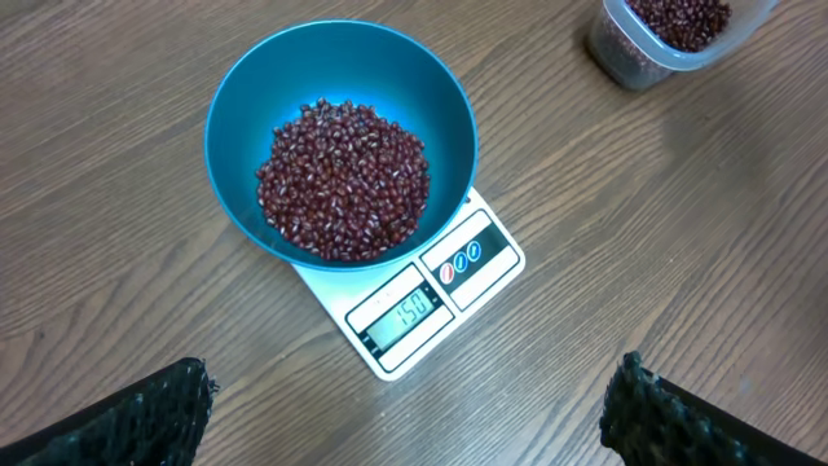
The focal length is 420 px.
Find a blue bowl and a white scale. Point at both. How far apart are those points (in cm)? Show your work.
Blue bowl: at (338, 60), depth ≈ 30.3 cm
White scale: at (397, 306), depth ≈ 32.2 cm
Offset in the image plane ≈ 18.5 cm
Depth offset = 32.2 - 30.3 = 1.9 cm
Distance = √(offset in the image plane² + depth offset²) = √(18.5² + 1.9²) = 18.6 cm
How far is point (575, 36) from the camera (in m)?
0.424
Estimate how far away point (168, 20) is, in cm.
37.7
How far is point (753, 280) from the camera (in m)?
0.385
